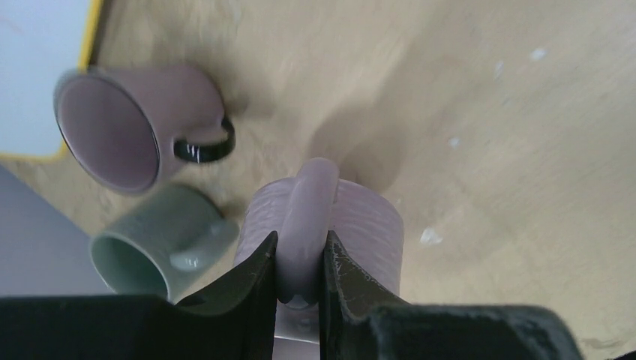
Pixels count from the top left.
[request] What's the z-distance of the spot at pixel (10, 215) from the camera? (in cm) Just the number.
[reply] 42.6
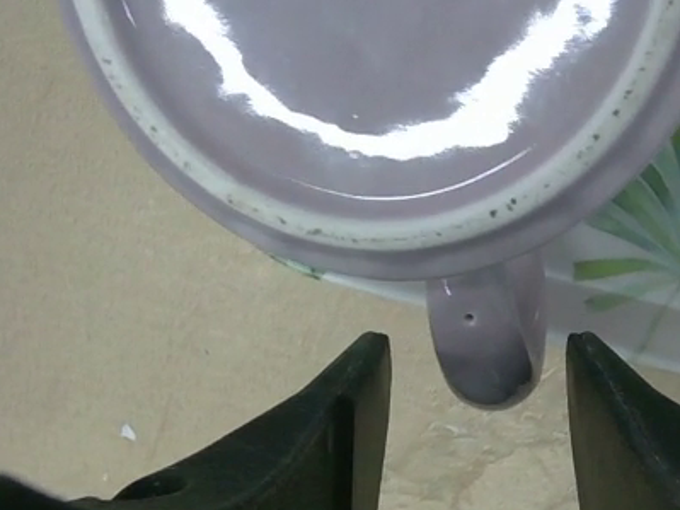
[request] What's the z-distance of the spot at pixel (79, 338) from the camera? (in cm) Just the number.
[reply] 25.5
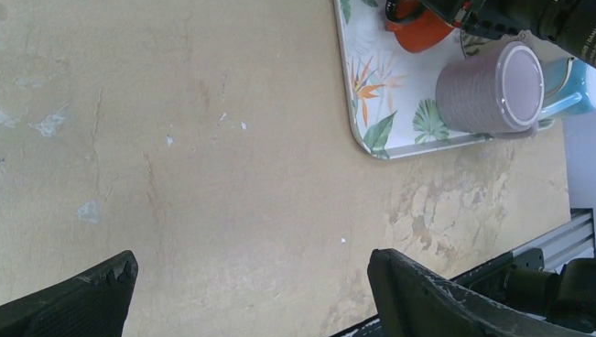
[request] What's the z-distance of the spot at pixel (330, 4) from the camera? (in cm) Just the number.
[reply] 43.0
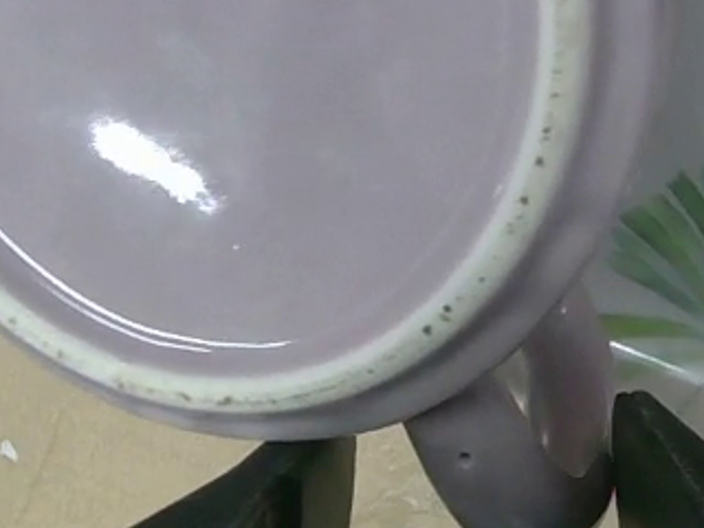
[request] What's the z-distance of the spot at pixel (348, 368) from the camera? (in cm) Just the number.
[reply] 10.4
